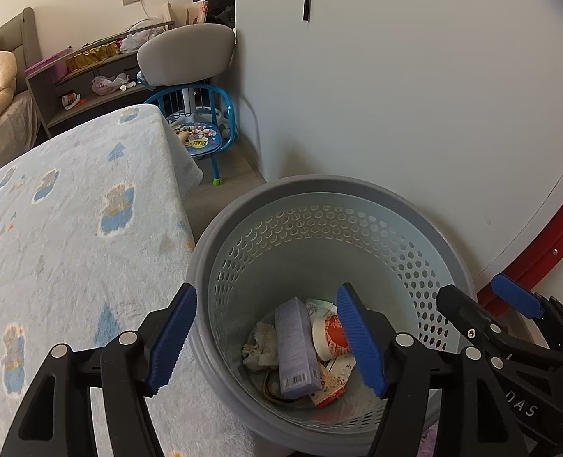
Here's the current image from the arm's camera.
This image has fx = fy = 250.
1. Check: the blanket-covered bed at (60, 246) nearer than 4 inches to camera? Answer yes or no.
no
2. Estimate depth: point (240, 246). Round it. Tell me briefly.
About 10 inches from the camera.
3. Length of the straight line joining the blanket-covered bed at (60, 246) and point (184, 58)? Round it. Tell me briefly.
Approximately 31 inches.
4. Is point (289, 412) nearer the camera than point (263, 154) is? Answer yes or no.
yes
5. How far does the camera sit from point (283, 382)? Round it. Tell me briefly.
Roughly 11 inches.
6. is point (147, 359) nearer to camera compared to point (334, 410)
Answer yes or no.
yes
